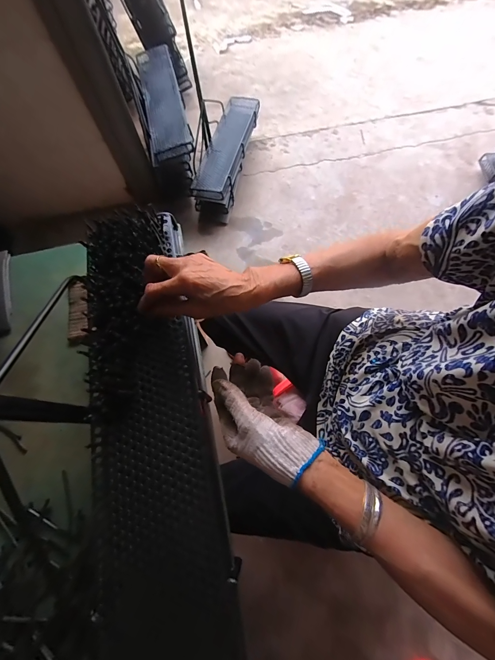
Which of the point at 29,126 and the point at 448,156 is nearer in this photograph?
the point at 29,126

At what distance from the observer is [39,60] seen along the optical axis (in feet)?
2.896

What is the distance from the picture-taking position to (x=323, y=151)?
1.458m

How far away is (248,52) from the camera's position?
6.583 ft

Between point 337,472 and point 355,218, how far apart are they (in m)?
1.268

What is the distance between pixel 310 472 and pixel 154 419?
0.653ft

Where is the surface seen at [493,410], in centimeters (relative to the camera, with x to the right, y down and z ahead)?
(20.1, 6.6, 23.1)

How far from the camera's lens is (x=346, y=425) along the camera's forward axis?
15.70 inches

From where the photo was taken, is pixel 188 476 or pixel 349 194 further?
pixel 349 194

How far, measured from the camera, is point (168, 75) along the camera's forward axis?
122.6cm

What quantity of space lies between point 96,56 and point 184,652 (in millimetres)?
1354

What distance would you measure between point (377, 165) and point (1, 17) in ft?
4.739

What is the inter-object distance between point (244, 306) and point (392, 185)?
1.379 metres

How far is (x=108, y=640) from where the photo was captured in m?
0.306

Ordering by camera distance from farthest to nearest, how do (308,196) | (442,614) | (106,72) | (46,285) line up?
1. (308,196)
2. (106,72)
3. (46,285)
4. (442,614)

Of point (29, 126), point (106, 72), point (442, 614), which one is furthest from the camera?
point (29, 126)

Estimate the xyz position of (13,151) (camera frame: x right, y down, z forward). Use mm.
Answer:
(-893, -680, 1079)

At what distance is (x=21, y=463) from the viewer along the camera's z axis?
16.79 inches

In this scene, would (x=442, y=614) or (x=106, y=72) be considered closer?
(x=442, y=614)

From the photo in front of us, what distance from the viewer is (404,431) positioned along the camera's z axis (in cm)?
33.3

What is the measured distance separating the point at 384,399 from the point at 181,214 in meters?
1.303

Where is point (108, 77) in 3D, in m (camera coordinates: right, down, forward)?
(-0.444, -0.806, 0.906)

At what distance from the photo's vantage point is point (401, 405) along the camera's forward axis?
0.342 meters
